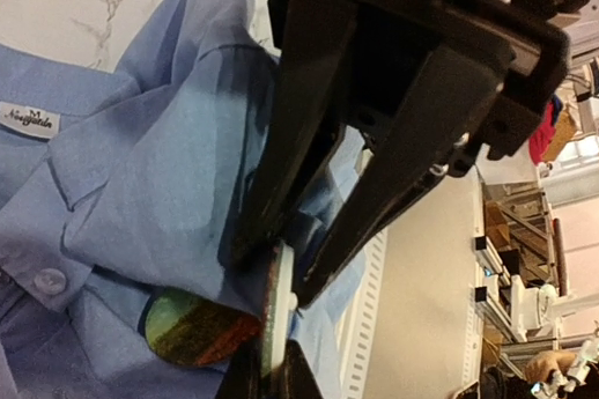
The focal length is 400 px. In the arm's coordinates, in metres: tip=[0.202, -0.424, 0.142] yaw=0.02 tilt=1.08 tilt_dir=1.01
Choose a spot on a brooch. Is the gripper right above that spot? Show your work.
Brooch: at (275, 310)
Spot straight below the gripper: (88, 325)
Gap right in the image ≈ -0.012 m, ignoring height (the point only appears right of the landing spot because of the viewpoint)
Gap up in the image ≈ 0.013 m
Image right, in the arm's axes = (cos(yaw), sin(yaw)) = (cos(0.02), sin(0.02)) = (1.000, 0.020)
Image up, in the arm's axes = (-sin(yaw), cos(yaw)) = (-0.020, 1.000)
Move = gap right · image right + gap up · image up = -0.012 · (1.000, 0.020) + 0.013 · (-0.020, 1.000) = (-0.012, 0.013) m
New position = tip + move = (0.202, -0.424) + (-0.012, 0.013) = (0.190, -0.411) m
Length of the move = √((-0.012)² + 0.013²) = 0.018 m
Lined up (within 0.02 m)? 0.018 < 0.02, so yes
